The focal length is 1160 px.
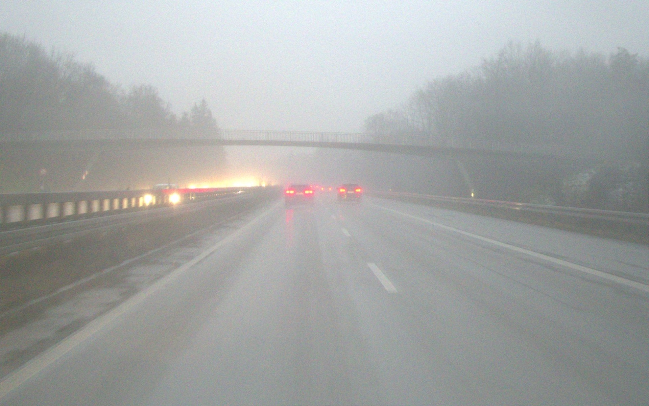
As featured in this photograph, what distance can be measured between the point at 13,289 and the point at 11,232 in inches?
125

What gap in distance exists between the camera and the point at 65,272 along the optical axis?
55.9 feet

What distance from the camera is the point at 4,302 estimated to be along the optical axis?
1287 centimetres

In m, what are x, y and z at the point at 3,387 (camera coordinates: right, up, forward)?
(-2.37, -1.39, 8.62)

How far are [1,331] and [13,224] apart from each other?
5987 mm

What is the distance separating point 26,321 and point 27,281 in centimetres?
299

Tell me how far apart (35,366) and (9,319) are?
9.25 feet

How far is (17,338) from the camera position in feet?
37.9

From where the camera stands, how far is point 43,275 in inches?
637

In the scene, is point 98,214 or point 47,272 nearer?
point 47,272

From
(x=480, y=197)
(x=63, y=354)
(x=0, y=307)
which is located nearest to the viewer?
(x=63, y=354)

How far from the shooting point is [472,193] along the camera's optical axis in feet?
220

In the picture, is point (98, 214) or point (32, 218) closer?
point (32, 218)

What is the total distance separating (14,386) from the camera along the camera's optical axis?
28.6 feet

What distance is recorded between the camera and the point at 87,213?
22570 millimetres

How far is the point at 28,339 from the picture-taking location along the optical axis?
11475 millimetres

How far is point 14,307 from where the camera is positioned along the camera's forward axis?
1291 cm

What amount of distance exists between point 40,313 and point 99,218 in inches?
439

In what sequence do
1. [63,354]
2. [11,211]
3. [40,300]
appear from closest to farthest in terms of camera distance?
[63,354]
[40,300]
[11,211]

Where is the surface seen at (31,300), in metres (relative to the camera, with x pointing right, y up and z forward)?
(-3.31, -1.15, 13.16)

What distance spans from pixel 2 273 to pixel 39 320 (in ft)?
11.9

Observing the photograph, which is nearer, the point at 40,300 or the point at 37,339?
the point at 37,339

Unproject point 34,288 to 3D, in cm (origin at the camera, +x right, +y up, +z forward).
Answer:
(-365, -113, 1468)
